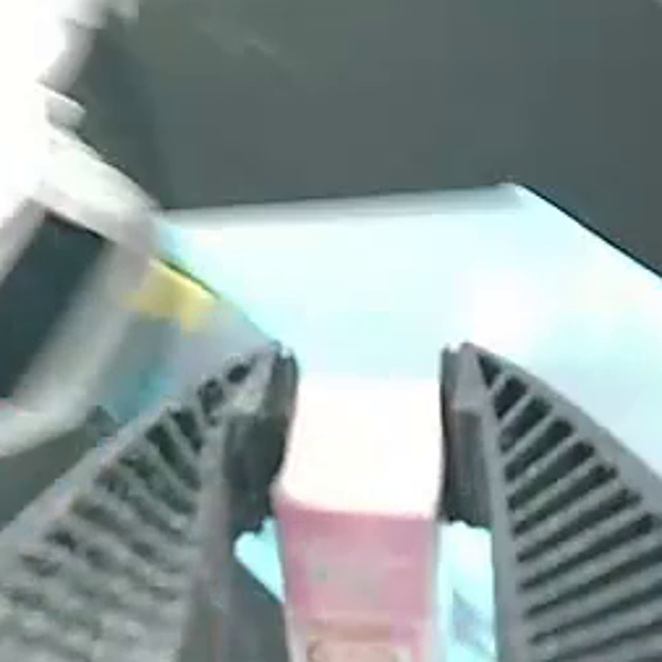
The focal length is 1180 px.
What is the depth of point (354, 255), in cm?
39.7
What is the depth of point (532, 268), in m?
0.392
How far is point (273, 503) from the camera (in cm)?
12.0
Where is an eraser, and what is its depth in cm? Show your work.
Pixel: (359, 582)
Edges: (283, 592), (440, 592)
Size in the image = 440 - 283 = 157 px
Physical size ≈ 1.7 cm
Distance = focal length · physical size / size in the image = 1180 · 1.7 / 157 = 12.8 cm
